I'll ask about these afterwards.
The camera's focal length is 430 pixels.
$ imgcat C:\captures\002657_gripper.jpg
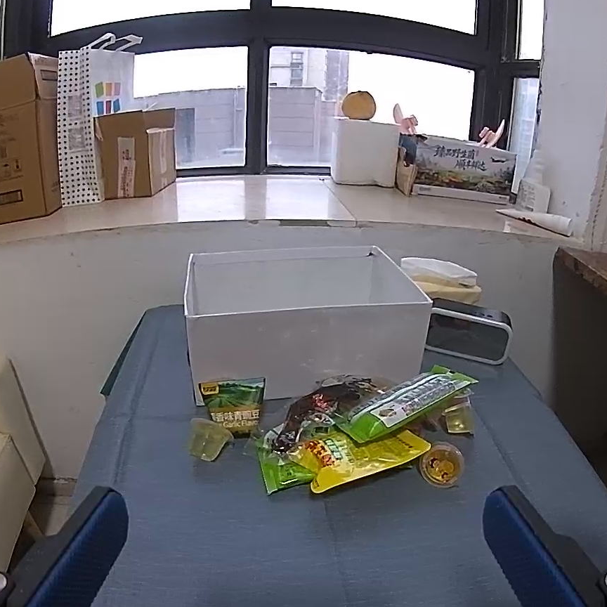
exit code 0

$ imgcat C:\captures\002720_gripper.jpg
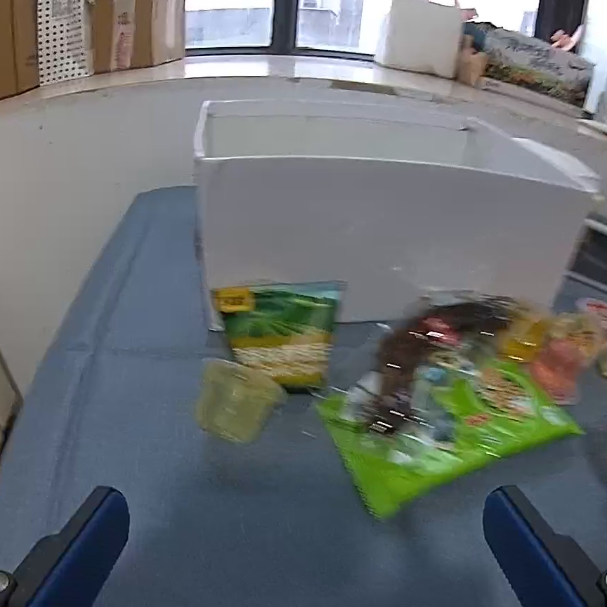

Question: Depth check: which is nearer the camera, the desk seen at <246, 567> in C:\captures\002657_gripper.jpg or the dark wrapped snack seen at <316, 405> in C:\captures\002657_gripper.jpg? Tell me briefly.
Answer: Looks like the desk.

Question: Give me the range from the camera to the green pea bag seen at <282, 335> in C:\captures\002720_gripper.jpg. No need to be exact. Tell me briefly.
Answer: Estimated at 23 centimetres.

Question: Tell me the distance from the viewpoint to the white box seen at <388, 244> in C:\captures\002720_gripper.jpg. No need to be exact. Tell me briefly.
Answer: Roughly 26 centimetres from the viewpoint.

